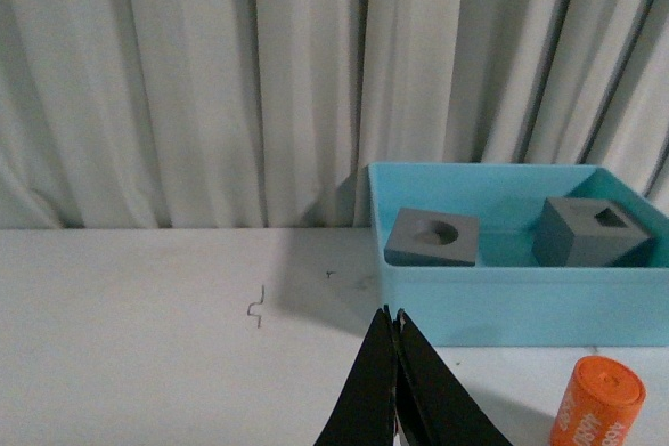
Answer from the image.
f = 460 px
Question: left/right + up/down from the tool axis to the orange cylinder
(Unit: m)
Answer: 0.169 m right, then 0.206 m down

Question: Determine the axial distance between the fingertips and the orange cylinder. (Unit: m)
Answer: 0.122 m

